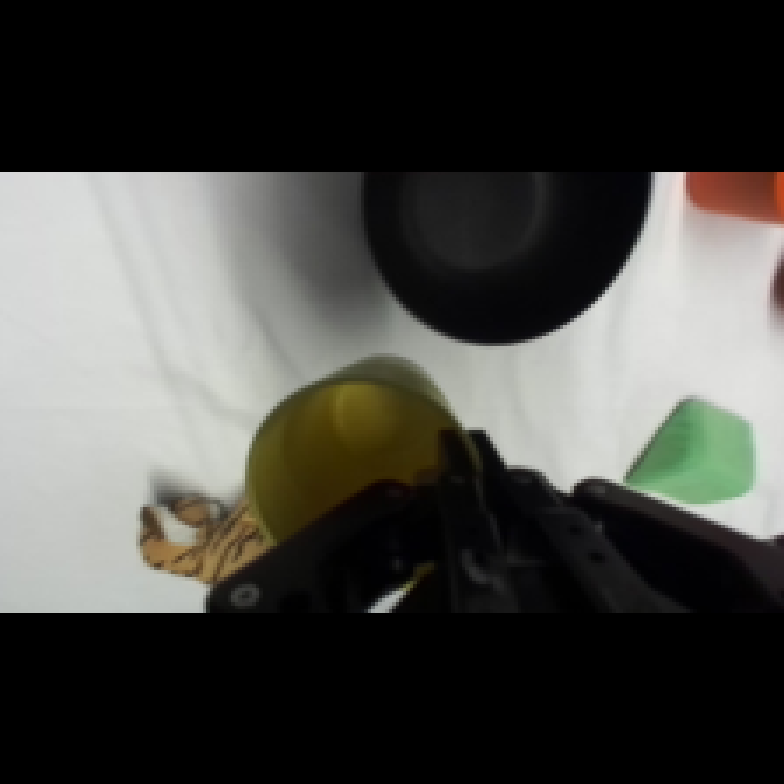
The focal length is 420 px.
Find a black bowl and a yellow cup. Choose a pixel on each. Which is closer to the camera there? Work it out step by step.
Black bowl: pixel (509, 246), depth ≈ 31.1 cm
Yellow cup: pixel (351, 439), depth ≈ 20.3 cm
Compare the depths: 20.3 < 31.1
Closer: yellow cup
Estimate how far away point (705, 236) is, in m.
0.33
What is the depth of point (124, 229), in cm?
27.5
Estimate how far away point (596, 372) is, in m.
0.36
